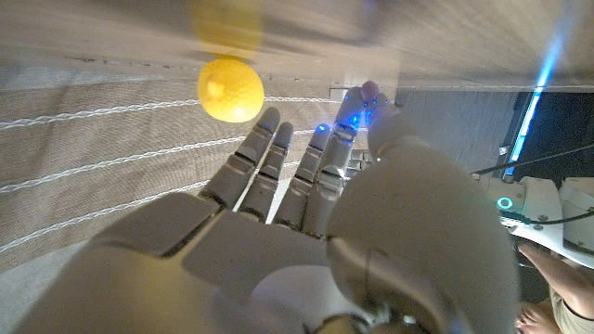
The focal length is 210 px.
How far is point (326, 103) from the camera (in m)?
0.773
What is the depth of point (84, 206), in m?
0.477
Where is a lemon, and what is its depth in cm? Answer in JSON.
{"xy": [229, 83], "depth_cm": 18.0}
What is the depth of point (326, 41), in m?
0.124
